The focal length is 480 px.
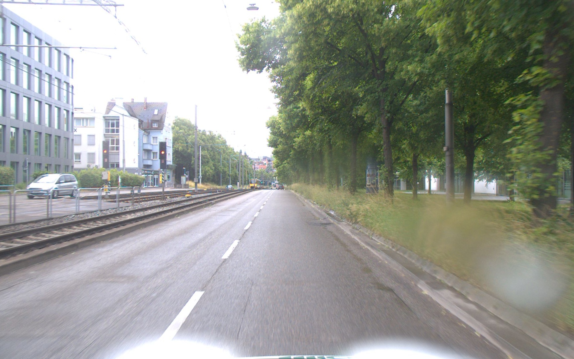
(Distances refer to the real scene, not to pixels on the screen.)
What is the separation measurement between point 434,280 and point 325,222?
12181 millimetres

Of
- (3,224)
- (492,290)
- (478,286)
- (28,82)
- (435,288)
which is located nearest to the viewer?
(492,290)

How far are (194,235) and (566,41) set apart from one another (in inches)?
398

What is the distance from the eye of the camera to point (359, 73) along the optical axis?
676 inches

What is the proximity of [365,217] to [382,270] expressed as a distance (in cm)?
513

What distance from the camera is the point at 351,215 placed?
15.8 meters

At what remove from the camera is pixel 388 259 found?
9.48 m

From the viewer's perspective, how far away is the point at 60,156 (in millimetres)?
62586

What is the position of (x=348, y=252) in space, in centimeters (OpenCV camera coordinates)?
(132, 167, 1122)

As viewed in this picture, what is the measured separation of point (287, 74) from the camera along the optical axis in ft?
63.3

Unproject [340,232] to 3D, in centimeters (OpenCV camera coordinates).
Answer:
(156, 170, 1537)

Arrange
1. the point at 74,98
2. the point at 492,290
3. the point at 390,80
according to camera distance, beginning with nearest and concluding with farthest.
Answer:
the point at 492,290, the point at 390,80, the point at 74,98

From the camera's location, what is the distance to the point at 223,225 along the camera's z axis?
16.9 meters

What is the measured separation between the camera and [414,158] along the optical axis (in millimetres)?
37331

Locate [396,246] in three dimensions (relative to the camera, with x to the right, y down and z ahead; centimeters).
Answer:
(220, 141, 1014)

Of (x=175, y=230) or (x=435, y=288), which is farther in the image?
(x=175, y=230)

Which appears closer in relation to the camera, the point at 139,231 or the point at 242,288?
the point at 242,288

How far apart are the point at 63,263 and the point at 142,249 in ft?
7.18

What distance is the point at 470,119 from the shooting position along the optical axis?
2307 cm

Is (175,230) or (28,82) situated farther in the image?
(28,82)

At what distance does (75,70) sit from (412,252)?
69.0m

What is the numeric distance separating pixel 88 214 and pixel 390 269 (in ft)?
45.6

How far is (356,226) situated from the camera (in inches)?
612
